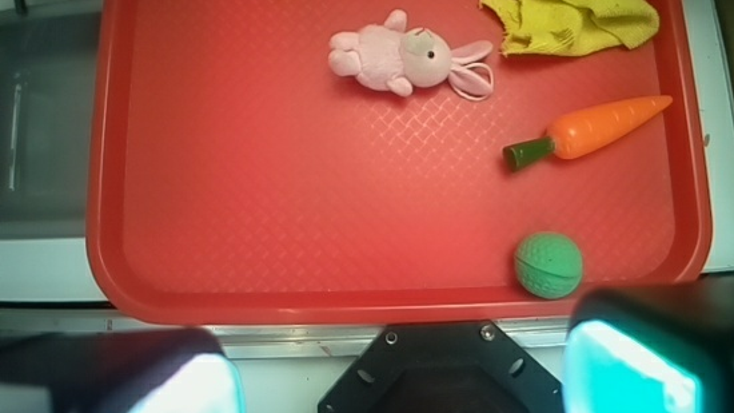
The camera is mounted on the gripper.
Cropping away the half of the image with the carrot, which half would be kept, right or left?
left
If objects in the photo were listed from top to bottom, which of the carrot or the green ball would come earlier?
the carrot
